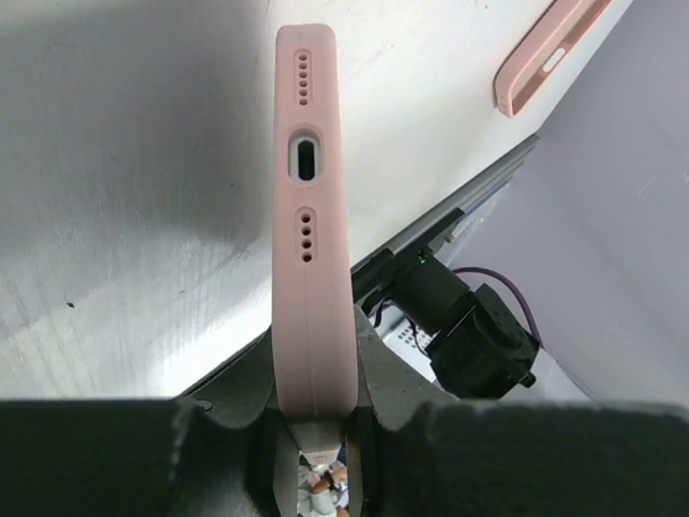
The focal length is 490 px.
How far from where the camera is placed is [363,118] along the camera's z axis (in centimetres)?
19.2

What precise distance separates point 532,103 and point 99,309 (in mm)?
416

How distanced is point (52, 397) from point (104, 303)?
43 millimetres

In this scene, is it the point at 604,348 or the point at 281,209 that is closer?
the point at 281,209

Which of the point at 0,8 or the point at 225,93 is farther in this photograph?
the point at 225,93

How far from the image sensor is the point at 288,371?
73mm

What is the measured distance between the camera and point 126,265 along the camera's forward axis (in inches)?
5.47

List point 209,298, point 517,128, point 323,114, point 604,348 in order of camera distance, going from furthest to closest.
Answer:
point 604,348
point 517,128
point 209,298
point 323,114

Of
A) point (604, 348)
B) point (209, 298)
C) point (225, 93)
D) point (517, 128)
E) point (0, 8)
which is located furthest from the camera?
point (604, 348)

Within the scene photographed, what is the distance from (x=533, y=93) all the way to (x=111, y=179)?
0.323m

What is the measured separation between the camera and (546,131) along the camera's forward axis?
635 mm

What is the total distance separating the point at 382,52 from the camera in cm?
16.8

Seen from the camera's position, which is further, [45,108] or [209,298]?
[209,298]

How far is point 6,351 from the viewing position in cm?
12.4

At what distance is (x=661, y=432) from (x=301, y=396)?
49 millimetres

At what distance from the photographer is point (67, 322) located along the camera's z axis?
13.6 centimetres

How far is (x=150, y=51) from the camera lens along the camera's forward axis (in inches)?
3.70

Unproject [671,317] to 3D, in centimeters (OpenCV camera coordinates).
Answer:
(44.1, 7.9, 66.4)

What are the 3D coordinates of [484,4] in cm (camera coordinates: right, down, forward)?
(5.8, -10.5, 20.1)

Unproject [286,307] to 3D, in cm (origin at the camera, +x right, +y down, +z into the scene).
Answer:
(-0.9, 0.8, 7.5)

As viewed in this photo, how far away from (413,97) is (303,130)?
144 mm

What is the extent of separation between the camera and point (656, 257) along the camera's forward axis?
0.634 meters

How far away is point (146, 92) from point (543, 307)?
2.560ft
